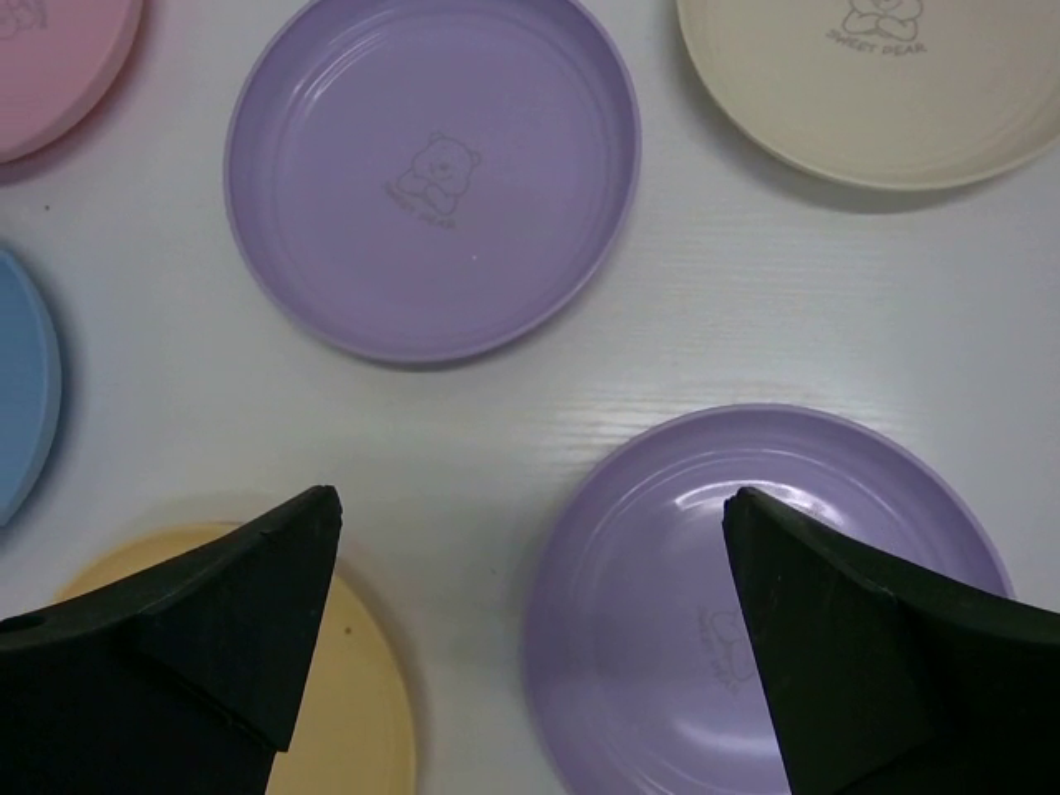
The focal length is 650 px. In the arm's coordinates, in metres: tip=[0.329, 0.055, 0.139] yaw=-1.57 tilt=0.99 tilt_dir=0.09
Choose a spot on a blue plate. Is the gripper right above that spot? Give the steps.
Blue plate: pixel (30, 368)
Spot straight below the gripper: (576, 496)
Offset right in the image ≈ -0.282 m
Offset up in the image ≈ 0.067 m
Image right, in the arm's axes = (cos(yaw), sin(yaw)) = (cos(-1.57), sin(-1.57)) = (0.001, -1.000)
Image up, in the arm's axes = (-sin(yaw), cos(yaw)) = (1.000, 0.001)
Move = offset right · image right + offset up · image up = -0.282 · (0.001, -1.000) + 0.067 · (1.000, 0.001) = (0.067, 0.282) m
Goal = tip + move = (0.329, 0.055) + (0.067, 0.282) = (0.396, 0.337) m
Length of the move = √(0.067² + 0.282²) = 0.290 m
Lined up (within 0.02 m)? 0.290 ≥ 0.02, so no
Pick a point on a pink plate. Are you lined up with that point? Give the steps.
Pink plate: pixel (63, 48)
Spot straight below the gripper: (576, 496)
Offset right in the image ≈ -0.278 m
Offset up in the image ≈ 0.245 m
Image right, in the arm's axes = (cos(yaw), sin(yaw)) = (cos(-1.57), sin(-1.57)) = (0.001, -1.000)
Image up, in the arm's axes = (-sin(yaw), cos(yaw)) = (1.000, 0.001)
Move = offset right · image right + offset up · image up = -0.278 · (0.001, -1.000) + 0.245 · (1.000, 0.001) = (0.245, 0.278) m
Goal = tip + move = (0.329, 0.055) + (0.245, 0.278) = (0.574, 0.333) m
Length of the move = √(0.245² + 0.278²) = 0.371 m
Lined up (within 0.02 m)? 0.371 ≥ 0.02, so no
